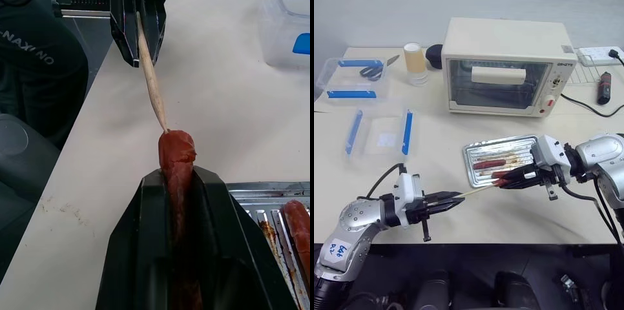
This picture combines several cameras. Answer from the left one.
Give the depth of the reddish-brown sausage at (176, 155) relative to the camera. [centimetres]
~8.5 centimetres
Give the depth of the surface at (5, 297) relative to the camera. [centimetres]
~15.3 centimetres
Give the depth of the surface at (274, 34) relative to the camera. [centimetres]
~28.7 centimetres
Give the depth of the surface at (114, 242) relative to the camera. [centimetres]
~6.4 centimetres
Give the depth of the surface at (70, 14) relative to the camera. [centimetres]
~18.8 centimetres
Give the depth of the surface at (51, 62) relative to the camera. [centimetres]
~60.3 centimetres
